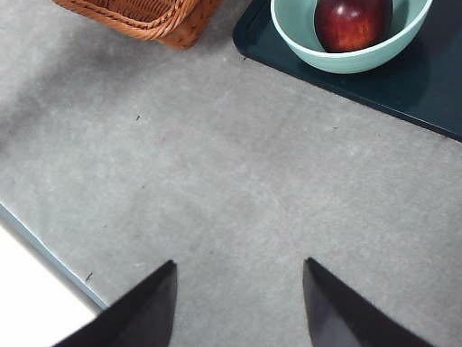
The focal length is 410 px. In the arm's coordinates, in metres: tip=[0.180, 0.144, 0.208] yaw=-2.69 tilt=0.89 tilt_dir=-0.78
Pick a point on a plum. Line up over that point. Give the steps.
Plum: pixel (353, 8)
Going straight down, the gripper lands at: (340, 330)
Error right in the picture ≈ 0.043 m
Error up in the picture ≈ 0.212 m
Picture right, in the arm's axes = (cos(yaw), sin(yaw)) = (cos(-2.69), sin(-2.69)) = (-0.900, -0.436)
Picture up, in the arm's axes = (-sin(yaw), cos(yaw)) = (0.436, -0.900)
Move = error right * picture right + error up * picture up = 0.043 * (-0.900, -0.436) + 0.212 * (0.436, -0.900) = (0.054, -0.210) m
Target = tip + move = (0.180, 0.144) + (0.054, -0.210) = (0.234, -0.066) m
Length of the move = sqrt(0.054^2 + (-0.210)^2) = 0.217 m
Lined up before moving (within 0.02 m)? 0.217 >= 0.02, so no
